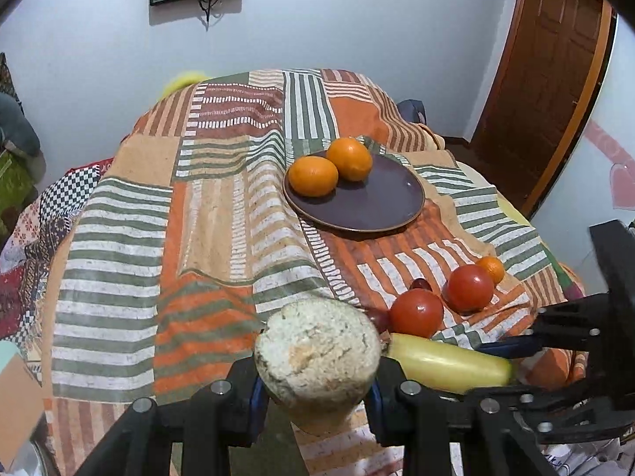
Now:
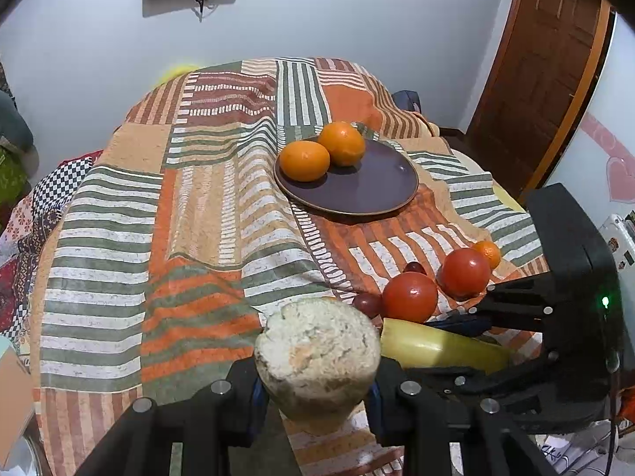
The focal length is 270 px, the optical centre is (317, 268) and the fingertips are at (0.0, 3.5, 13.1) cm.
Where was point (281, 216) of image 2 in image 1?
[291, 233]
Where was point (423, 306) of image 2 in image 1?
[429, 322]
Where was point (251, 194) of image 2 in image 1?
[261, 210]
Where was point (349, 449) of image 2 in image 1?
[357, 458]
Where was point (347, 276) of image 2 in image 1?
[355, 293]
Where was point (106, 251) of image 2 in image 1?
[118, 264]
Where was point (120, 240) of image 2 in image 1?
[131, 254]
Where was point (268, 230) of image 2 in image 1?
[279, 247]
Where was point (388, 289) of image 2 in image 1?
[395, 305]
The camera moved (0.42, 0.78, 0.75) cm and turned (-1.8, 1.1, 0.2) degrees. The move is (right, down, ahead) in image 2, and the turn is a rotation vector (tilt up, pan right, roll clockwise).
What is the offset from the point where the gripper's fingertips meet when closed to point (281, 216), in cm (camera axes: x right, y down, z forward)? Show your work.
Same point in image 1: (291, 233)
Lens distortion: small
Corrected for the turn = (291, 233) rotated by (1.8, -1.1, -0.2) degrees = (285, 224)
Disparity in y = 224 - 216 = 8 px, too small to triangulate
Depth ≈ 26.8 cm
Right of the camera = (x - centre x) · depth / focal length = (281 - 317) · 26.8 / 270 = -3.6 cm
Down from the camera = (y - centre y) · depth / focal length = (216 - 268) · 26.8 / 270 = -5.2 cm
Offset = (right, down, depth) - fingertips = (-3.6, -5.2, 26.8) - (0.0, 3.5, 13.1) = (-3.6, -8.7, 13.7) cm
Between the fingers? no
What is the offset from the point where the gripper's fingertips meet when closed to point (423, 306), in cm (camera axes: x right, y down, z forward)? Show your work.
Same point in image 1: (429, 322)
Lens distortion: small
Corrected for the turn = (429, 322) rotated by (1.8, -1.1, -0.2) degrees = (423, 312)
Disparity in y = 312 - 306 = 6 px, too small to triangulate
Depth ≈ 19.8 cm
Right of the camera ≈ 8.3 cm
Down from the camera ≈ 3.0 cm
Offset = (right, down, depth) - fingertips = (8.3, 3.0, 19.8) - (0.0, 3.5, 13.1) = (8.3, -0.5, 6.7) cm
Between the fingers? no
